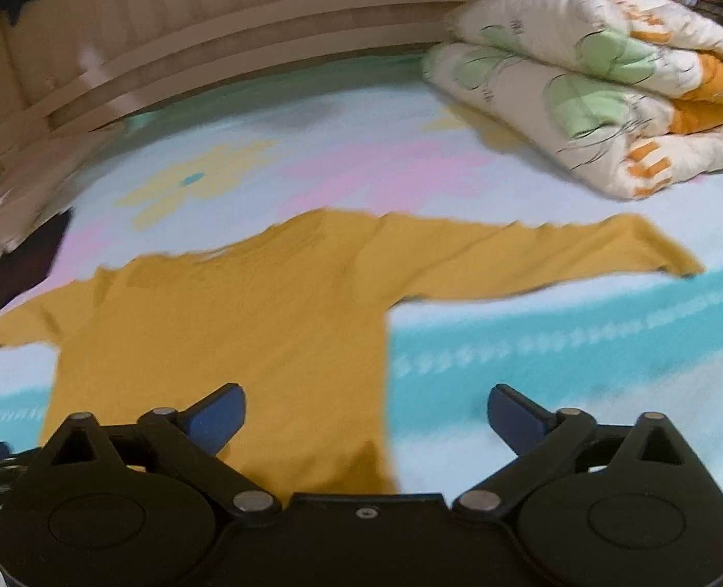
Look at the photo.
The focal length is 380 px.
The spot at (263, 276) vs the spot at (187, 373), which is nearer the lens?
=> spot at (187, 373)
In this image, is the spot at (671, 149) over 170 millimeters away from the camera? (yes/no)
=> yes
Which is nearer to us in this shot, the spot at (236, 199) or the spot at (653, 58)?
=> spot at (653, 58)
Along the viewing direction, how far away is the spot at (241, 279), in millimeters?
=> 375
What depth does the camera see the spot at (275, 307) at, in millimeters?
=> 339
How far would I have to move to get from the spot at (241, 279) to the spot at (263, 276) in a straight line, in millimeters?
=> 23
